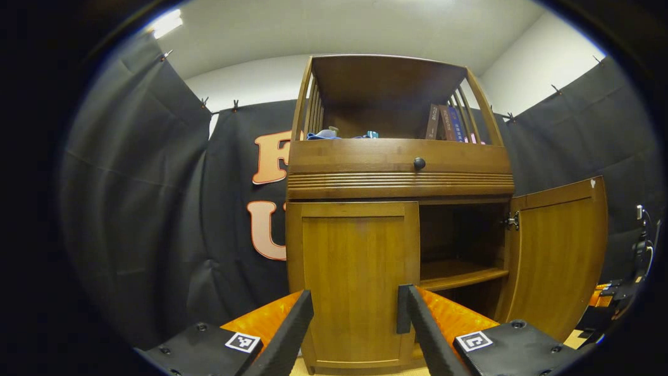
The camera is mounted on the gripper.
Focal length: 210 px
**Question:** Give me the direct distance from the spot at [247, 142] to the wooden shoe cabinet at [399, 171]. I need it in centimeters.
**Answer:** 92.3 centimeters

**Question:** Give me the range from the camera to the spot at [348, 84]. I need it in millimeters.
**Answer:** 729 millimeters

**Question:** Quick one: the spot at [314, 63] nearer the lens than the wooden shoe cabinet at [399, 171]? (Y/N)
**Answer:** N

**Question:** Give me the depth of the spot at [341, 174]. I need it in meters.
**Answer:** 0.419 meters

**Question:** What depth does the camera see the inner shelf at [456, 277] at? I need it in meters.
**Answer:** 0.380 meters

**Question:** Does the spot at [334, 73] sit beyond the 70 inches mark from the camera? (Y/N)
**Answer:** N

